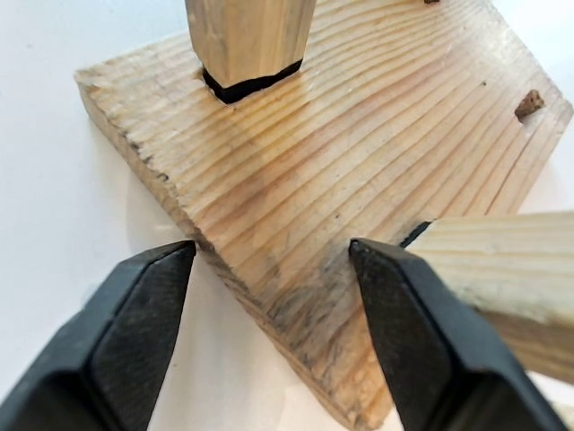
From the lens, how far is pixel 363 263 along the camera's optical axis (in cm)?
8.9

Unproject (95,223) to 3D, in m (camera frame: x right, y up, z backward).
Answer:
(-0.071, 0.003, -0.103)

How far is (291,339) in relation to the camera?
0.284 feet

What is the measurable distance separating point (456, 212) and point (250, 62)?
11.1 centimetres

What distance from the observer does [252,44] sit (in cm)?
9.0

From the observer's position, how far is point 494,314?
0.067 meters

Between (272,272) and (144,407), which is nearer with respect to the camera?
(144,407)

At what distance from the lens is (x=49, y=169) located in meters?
0.103

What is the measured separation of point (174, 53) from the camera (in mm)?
102

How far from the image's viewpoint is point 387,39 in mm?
148

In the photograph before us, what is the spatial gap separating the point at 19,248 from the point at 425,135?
176 millimetres

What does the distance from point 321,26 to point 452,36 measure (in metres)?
0.097

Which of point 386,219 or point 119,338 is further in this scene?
point 386,219

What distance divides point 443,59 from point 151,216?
183 mm

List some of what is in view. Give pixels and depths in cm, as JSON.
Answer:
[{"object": "short leg", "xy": [252, 35], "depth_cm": 8.7}]

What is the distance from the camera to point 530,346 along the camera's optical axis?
0.065 meters

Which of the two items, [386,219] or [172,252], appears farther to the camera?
[386,219]

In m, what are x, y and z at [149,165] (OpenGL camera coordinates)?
(-0.043, 0.021, -0.089)
